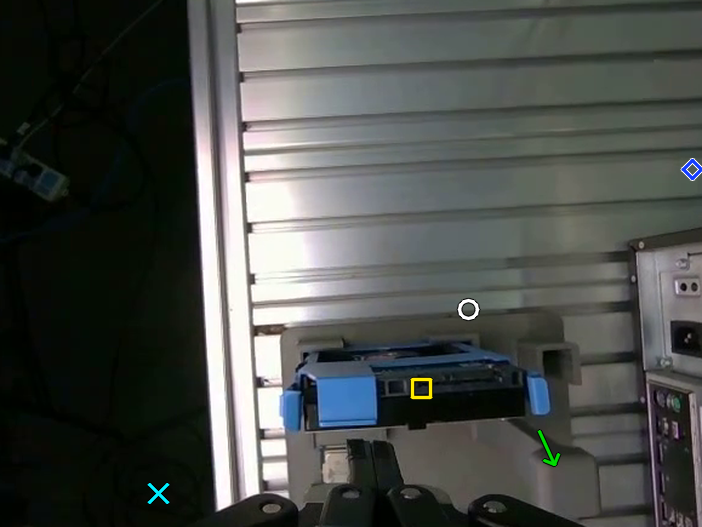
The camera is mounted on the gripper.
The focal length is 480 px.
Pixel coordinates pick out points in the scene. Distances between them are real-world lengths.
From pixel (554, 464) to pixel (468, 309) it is 16 centimetres.
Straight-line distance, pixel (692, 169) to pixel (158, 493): 125 centimetres.
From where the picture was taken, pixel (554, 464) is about 23 centimetres away.
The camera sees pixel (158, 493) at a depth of 116 centimetres.
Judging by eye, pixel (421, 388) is 22 centimetres from the camera.
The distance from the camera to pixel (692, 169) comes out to 39 centimetres.
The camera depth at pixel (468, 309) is 37 centimetres.
